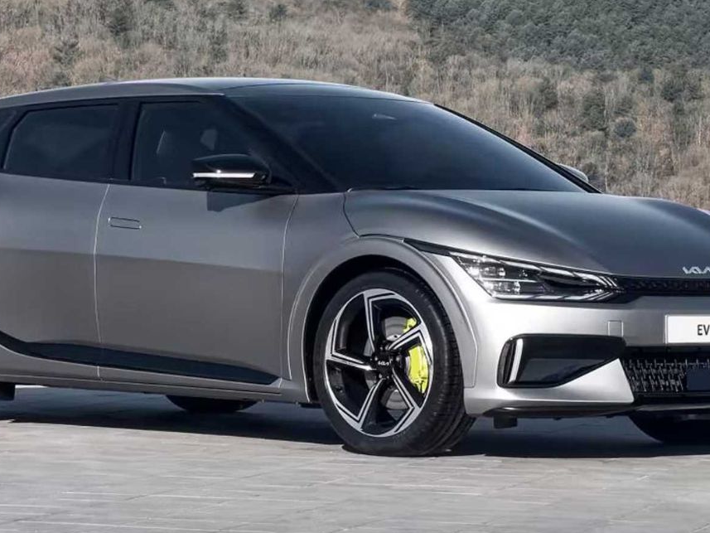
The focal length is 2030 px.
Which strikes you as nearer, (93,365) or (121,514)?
(121,514)

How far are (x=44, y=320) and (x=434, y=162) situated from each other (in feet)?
6.92

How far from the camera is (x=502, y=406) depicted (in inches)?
331

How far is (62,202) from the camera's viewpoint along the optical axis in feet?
32.9

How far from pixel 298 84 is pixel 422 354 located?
2.00m

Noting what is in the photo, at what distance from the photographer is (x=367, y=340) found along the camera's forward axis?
893 centimetres

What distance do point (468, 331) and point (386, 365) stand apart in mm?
486

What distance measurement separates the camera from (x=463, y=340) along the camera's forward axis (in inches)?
335

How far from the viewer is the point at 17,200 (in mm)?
10228

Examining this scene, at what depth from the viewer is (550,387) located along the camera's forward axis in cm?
848

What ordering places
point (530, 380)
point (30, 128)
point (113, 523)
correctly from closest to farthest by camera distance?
1. point (113, 523)
2. point (530, 380)
3. point (30, 128)

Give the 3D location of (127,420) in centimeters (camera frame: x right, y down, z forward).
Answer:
(-122, 83, 1089)

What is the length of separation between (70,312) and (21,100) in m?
1.42

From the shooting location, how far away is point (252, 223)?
925cm

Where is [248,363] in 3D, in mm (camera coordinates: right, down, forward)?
(-489, 444, 9287)

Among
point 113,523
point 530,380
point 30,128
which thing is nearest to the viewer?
point 113,523

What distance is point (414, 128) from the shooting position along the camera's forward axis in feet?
32.6

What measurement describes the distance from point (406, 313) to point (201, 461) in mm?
1100

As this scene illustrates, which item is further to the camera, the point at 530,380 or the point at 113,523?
the point at 530,380

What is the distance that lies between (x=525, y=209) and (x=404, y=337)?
0.78 m

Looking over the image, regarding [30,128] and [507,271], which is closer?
[507,271]

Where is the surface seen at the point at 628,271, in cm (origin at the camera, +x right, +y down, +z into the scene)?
(114, 2, 850)

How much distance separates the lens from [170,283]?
31.1 feet
